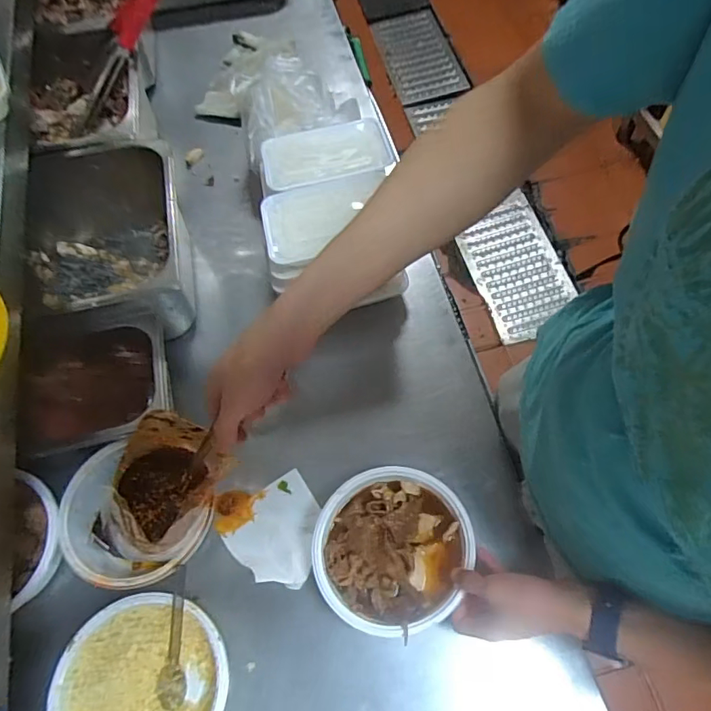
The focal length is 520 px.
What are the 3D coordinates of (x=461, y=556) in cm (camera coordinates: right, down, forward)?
(11.4, 21.4, 53.4)

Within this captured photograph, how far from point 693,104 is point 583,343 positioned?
20.8 cm

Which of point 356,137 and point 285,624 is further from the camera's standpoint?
point 356,137

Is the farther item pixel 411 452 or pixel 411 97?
pixel 411 97

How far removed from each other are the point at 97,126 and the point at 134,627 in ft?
2.564

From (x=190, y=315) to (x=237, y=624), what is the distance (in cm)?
41.6

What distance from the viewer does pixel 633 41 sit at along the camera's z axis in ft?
0.980

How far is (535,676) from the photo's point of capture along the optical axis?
525 millimetres

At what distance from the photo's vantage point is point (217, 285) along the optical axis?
800mm

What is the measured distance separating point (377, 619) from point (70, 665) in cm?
31.3

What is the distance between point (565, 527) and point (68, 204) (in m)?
0.802

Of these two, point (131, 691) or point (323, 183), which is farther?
point (323, 183)

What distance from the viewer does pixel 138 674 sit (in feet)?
1.684

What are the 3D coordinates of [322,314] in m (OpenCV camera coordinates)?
(-0.026, -0.032, 0.422)

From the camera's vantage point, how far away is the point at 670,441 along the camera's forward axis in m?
0.299

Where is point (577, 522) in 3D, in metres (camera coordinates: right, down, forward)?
(0.191, 0.144, 0.430)

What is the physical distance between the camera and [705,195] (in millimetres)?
266

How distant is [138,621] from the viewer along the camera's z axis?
1.758 feet

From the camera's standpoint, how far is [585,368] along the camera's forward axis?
423mm

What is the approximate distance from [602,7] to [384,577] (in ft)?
1.647

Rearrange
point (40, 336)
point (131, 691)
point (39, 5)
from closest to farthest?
point (131, 691) < point (40, 336) < point (39, 5)

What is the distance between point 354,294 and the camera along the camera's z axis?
0.426 meters

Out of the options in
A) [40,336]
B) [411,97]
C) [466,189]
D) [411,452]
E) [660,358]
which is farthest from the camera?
[411,97]
